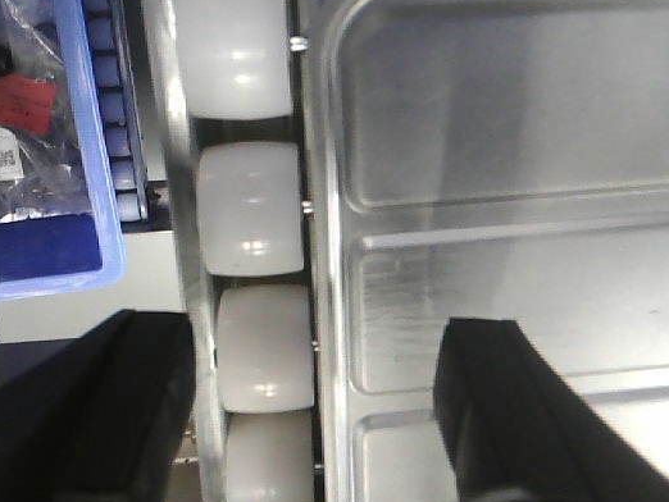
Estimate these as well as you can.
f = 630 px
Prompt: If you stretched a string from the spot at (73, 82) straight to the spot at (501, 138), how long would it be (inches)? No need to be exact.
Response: 18

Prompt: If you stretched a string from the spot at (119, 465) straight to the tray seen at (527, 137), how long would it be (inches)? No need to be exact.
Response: 4

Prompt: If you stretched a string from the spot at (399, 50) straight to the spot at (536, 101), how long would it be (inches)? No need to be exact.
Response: 1

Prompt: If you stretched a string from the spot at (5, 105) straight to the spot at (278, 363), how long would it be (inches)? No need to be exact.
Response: 22

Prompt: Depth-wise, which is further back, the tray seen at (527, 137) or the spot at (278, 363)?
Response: spot at (278, 363)

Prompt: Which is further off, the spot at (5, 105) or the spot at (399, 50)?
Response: spot at (5, 105)

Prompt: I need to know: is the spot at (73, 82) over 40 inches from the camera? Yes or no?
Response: no

